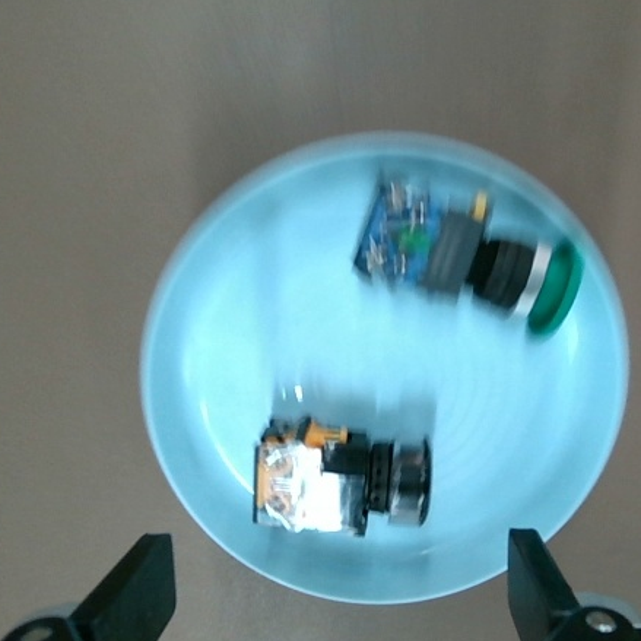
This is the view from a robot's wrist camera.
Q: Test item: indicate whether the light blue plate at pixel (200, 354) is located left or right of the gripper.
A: Left.
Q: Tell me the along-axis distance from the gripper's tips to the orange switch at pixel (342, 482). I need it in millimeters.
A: 50 millimeters.
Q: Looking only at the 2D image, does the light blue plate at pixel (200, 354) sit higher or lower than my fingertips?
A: Higher.
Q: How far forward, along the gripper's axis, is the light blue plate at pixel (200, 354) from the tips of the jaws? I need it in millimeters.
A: 66 millimeters.
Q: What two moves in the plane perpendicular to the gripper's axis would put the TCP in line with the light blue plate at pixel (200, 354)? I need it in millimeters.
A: 61 millimeters left / 47 millimeters up.
